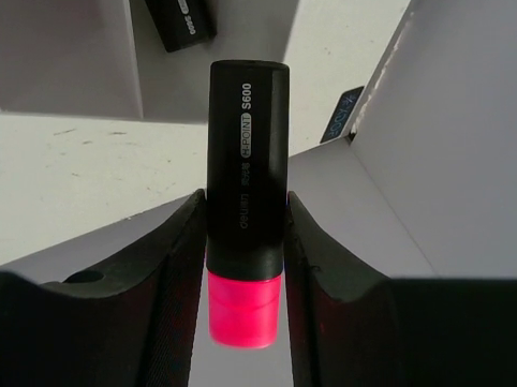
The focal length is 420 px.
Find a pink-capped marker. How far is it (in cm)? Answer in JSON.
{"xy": [249, 91], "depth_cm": 12.6}
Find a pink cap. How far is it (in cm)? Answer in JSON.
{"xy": [244, 307], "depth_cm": 12.8}
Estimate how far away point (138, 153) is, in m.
0.41
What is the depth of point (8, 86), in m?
0.17
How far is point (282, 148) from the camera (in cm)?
12.9
